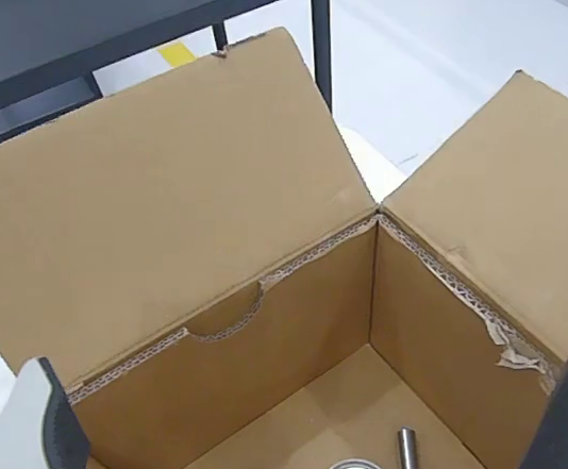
Question: how far between the surface at x=421, y=200 and the open box near x=265, y=371
(in mm) A rough figure will do.
Answer: 158 mm

Question: I need to know which is nearer the camera, the surface at x=16, y=310 or the open box near x=265, y=371.
Answer: the surface at x=16, y=310

Question: Give me the range from the camera to the surface at x=163, y=291. (in mm) A rough figure will do.
Answer: 288 mm

Question: Please report the distance between the lens and the surface at x=366, y=9. (in mm) A rough figure will do.
Answer: 2003 mm

Question: What's the camera depth reading for the surface at x=195, y=324 (mm)? A rough figure will do.
Answer: 293 mm

Question: What is the distance between the camera and the surface at x=421, y=200 (mm)? A rough figure will do.
Answer: 316 mm

Question: Find out if the surface at x=101, y=261 is farther than 100 mm from the camera
(yes/no)
Answer: yes

Question: Find the depth of the surface at x=170, y=355. (in mm) A rough figure will do.
Answer: 292 mm

